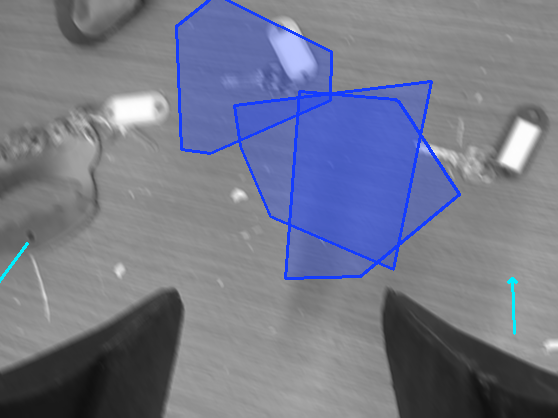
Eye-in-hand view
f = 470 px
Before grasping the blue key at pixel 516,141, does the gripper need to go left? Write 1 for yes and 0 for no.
0

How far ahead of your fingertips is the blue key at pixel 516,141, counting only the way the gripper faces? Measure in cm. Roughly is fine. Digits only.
15

